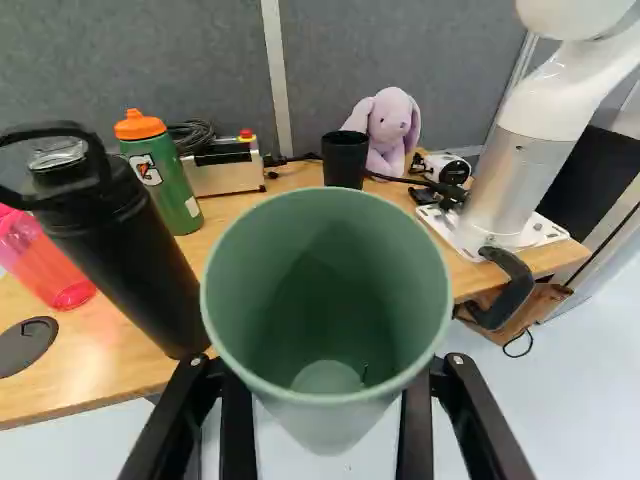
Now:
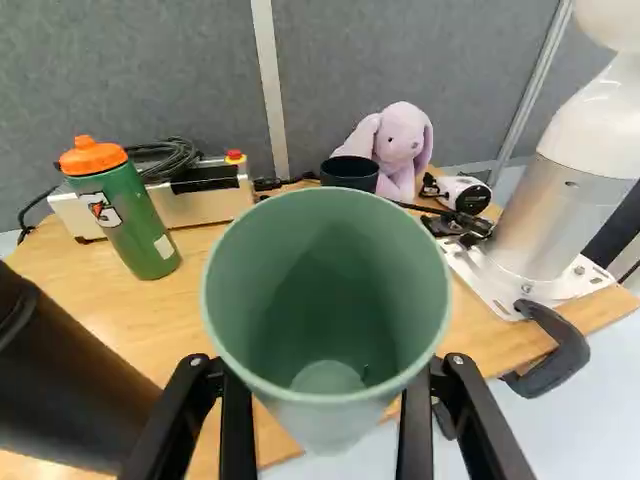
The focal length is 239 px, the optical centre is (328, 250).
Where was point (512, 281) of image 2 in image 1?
[480, 234]
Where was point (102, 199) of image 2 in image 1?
[148, 161]
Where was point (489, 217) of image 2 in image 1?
[465, 186]
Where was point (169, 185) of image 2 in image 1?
[193, 158]
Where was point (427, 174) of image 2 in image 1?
[416, 154]
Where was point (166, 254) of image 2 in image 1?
[194, 213]
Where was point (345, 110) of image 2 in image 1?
[343, 96]
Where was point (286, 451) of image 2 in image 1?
hidden
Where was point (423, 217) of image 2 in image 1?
[410, 189]
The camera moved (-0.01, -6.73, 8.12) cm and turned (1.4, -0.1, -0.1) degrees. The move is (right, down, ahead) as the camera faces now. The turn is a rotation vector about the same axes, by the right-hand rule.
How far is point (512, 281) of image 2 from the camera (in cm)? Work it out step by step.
Match in image 1: (480, 234)
Lens distortion: small
With the camera's turn undone = (480, 234) rotated by (-1.4, 0.1, 0.1) degrees = (480, 240)
Parallax in y = 240 - 281 = -41 px
Pixels from centre = 240 - 250 = -10 px
Depth = (focal length * move down - pixels from centre * move ahead) / parallax = (239 * (-6.73) - (-10) * 8.12) / (-41) = (-1608.47 - (-81.2)) / (-41) = -1527.27 / (-41) = 37.3 cm
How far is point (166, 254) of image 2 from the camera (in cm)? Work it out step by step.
Match in image 1: (194, 213)
Lens distortion: small
With the camera's turn undone = (194, 213) rotated by (-1.4, 0.1, 0.1) degrees = (195, 219)
Parallax in y = 219 - 254 = -35 px
Pixels from centre = 219 - 250 = -31 px
Depth = (focal length * move down - pixels from centre * move ahead) / parallax = (239 * (-6.73) - (-31) * 8.12) / (-35) = (-1608.47 - (-251.72)) / (-35) = -1356.75 / (-35) = 38.8 cm
